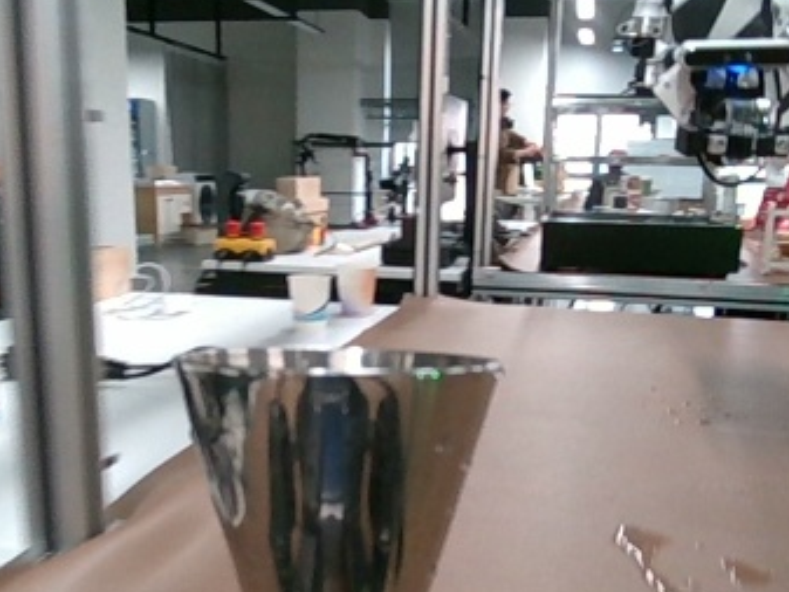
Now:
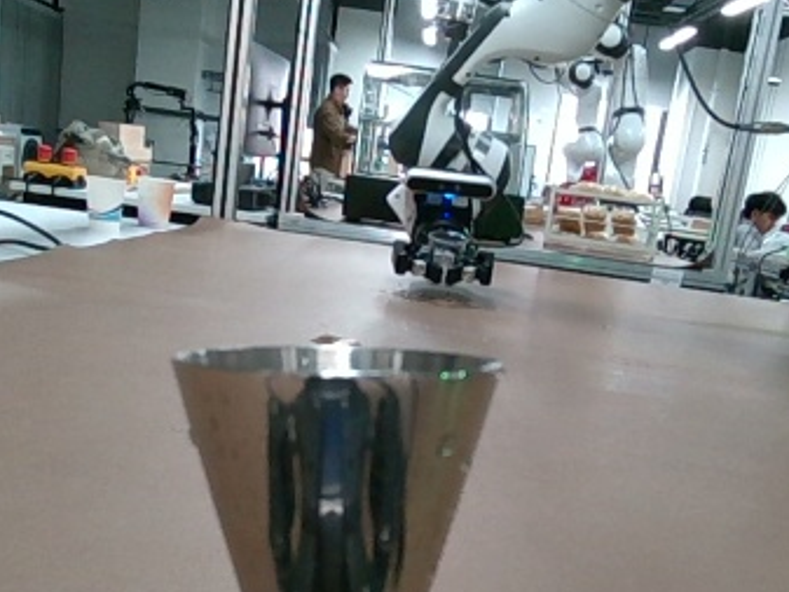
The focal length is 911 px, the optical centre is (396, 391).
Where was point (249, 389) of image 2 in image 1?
moved
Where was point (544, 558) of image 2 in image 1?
out of view
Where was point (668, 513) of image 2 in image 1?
out of view
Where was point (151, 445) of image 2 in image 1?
out of view
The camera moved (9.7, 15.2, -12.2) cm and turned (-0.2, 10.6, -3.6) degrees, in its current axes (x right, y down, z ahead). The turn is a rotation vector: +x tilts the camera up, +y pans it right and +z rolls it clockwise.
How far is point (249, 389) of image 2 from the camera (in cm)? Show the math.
In image 1: it moved, so can't triangulate
Estimated depth: about 10.3 cm
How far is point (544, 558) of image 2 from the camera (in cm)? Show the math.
In image 1: out of view, so can't triangulate
Estimated depth: about 37.7 cm
